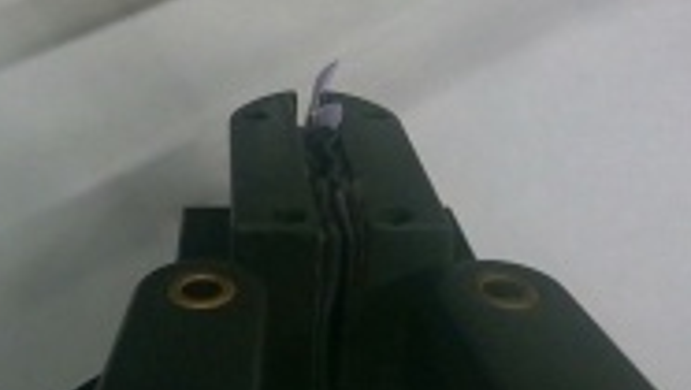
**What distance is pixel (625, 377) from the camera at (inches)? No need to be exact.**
3 inches

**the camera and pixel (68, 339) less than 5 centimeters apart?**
No

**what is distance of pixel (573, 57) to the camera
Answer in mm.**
160 millimeters

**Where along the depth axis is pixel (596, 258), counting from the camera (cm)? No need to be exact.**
14 centimeters

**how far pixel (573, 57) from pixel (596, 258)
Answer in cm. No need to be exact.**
4 centimeters

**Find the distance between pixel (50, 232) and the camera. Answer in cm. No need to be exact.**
12 centimeters

